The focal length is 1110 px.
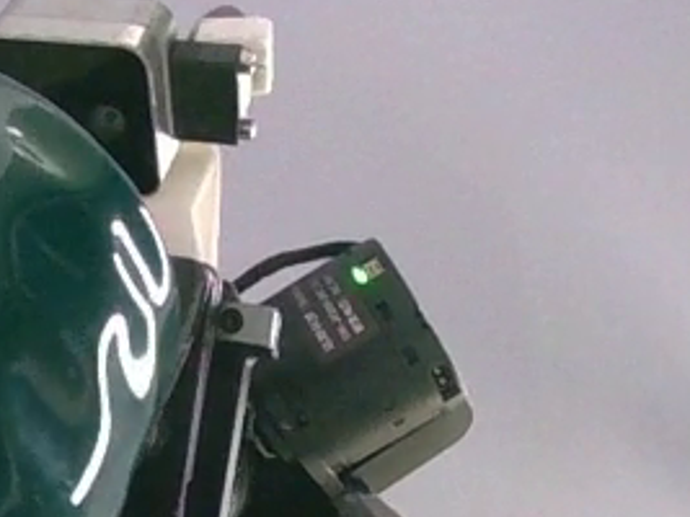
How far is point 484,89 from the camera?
2.782 ft

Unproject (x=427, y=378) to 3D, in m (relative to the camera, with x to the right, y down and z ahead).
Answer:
(0.022, 0.034, 0.314)

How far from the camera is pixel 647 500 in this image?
3.060ft

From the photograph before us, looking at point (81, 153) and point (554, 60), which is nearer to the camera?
point (81, 153)

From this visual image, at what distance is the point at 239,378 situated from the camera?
0.250 metres

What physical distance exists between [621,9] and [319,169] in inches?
9.83

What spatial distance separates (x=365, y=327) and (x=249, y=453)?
0.171ft

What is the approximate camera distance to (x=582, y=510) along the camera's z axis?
917 mm

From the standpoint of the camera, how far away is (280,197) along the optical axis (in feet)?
2.683

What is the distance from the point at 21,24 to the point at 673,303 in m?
0.747

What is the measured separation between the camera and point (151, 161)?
0.256 metres

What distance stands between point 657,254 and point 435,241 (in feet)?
0.585

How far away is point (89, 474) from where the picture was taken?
0.127 m

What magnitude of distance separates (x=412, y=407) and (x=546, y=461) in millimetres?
617

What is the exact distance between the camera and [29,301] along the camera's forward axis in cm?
12.6

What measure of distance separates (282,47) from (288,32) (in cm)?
1.1

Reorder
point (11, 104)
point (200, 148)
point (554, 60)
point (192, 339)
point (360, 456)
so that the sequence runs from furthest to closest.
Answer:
point (554, 60) → point (360, 456) → point (200, 148) → point (192, 339) → point (11, 104)

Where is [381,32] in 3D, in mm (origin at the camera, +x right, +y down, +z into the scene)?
(21, -158, 822)

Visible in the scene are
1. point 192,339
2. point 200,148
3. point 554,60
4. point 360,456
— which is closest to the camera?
point 192,339

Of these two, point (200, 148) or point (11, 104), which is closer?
point (11, 104)

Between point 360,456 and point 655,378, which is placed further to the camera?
point 655,378

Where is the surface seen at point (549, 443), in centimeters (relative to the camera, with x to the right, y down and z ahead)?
(15.8, 14.8, 90.2)

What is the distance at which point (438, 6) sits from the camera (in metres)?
0.830
